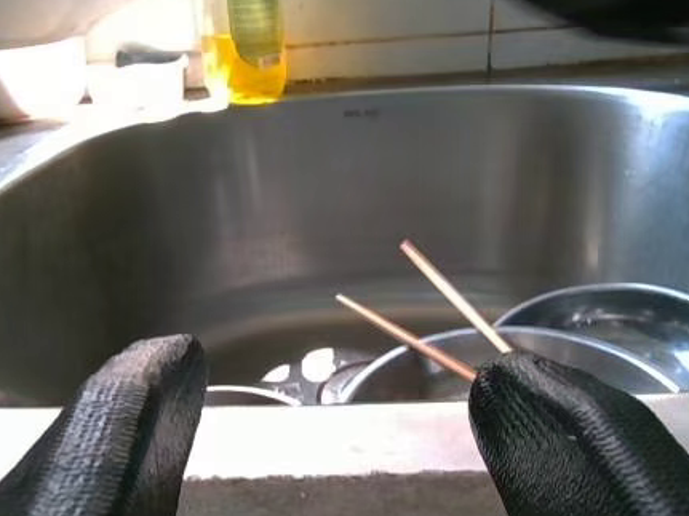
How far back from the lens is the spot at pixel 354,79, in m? 0.606 meters
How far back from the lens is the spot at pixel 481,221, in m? 0.565 meters
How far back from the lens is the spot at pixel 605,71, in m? 0.573 meters
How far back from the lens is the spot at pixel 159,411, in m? 0.078 meters
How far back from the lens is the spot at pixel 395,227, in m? 0.582 meters
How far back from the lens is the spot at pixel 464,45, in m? 0.603 meters
